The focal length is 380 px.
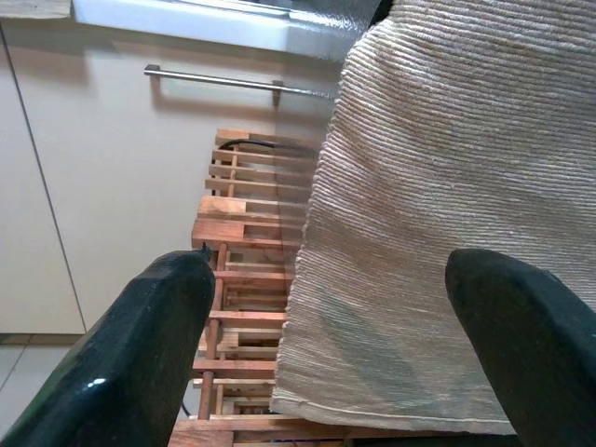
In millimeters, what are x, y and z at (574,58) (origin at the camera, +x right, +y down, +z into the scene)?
(69, -42, 95)

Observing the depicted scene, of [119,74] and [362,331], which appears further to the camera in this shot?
[119,74]

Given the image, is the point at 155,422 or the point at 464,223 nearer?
the point at 155,422

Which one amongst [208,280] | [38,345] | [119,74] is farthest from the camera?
[38,345]

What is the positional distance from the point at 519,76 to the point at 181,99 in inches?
20.22

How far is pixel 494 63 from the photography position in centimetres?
9.7

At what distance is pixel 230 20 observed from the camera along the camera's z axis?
486 mm

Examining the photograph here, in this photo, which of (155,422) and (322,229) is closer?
(155,422)

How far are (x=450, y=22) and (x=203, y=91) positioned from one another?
0.491 metres

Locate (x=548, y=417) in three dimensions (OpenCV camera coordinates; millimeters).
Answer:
(43, 34, 66)

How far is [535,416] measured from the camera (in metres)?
0.069

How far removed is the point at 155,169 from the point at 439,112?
1.838ft

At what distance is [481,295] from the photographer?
0.085 m

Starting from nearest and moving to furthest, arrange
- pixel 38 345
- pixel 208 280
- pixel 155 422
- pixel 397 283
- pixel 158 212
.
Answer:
pixel 155 422 → pixel 208 280 → pixel 397 283 → pixel 158 212 → pixel 38 345

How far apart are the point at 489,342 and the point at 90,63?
569mm

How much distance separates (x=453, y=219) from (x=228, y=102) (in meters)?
0.485

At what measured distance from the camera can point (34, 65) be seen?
48.8 centimetres

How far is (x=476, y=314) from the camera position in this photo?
8.7 cm

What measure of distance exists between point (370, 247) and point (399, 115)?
0.051m

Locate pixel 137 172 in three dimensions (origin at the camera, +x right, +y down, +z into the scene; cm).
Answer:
(-25.7, -7.9, 59.5)

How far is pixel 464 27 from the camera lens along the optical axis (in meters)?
0.096

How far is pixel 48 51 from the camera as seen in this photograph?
480 mm

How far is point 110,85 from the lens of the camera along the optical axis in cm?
51.2
